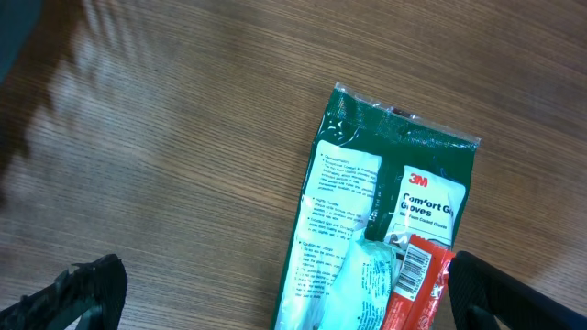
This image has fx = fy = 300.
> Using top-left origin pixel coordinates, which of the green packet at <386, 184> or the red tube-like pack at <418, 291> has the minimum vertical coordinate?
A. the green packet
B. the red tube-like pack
A. the green packet
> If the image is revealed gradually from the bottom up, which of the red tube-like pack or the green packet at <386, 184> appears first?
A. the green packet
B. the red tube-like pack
B. the red tube-like pack
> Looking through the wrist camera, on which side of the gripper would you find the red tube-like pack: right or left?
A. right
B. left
A. right
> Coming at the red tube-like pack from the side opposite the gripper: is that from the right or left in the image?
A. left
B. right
B. right
